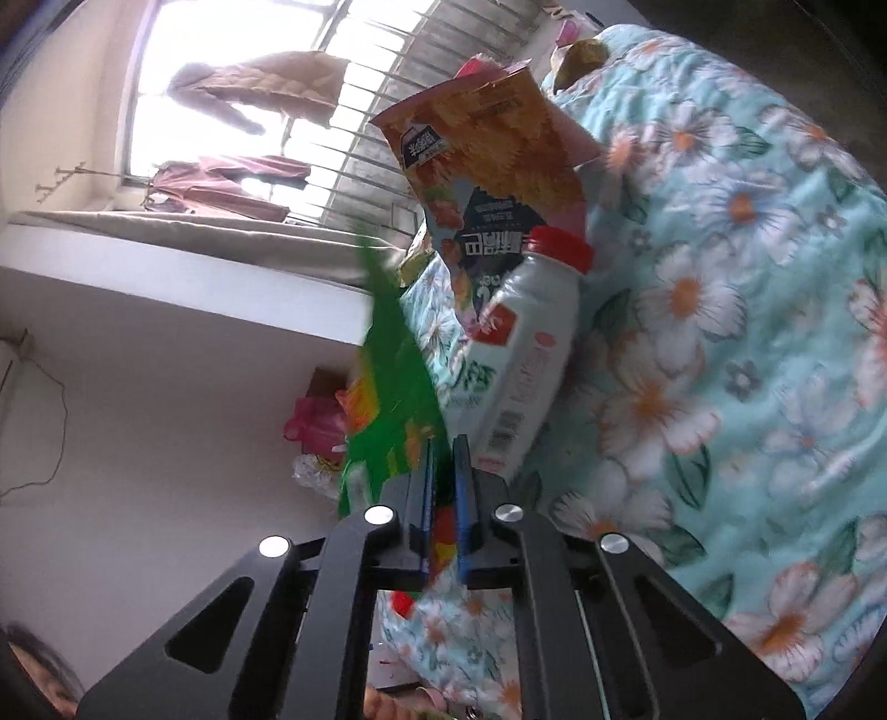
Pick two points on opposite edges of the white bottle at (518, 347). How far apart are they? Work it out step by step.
Real size: about 5.5 cm
Edges: (476, 329), (564, 368)
Apparent size = sqrt((564 - 476)^2 + (368 - 329)^2) = 96 px
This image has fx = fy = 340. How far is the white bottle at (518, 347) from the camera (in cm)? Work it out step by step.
Distance from the camera = focal length * real size / apparent size = 340 * 5.5 / 96 = 19.5 cm
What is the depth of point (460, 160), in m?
0.21
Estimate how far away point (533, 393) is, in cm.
18.6
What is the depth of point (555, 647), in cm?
4.1
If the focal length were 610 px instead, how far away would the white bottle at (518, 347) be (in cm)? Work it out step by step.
Distance from the camera = focal length * real size / apparent size = 610 * 5.5 / 96 = 34.9 cm
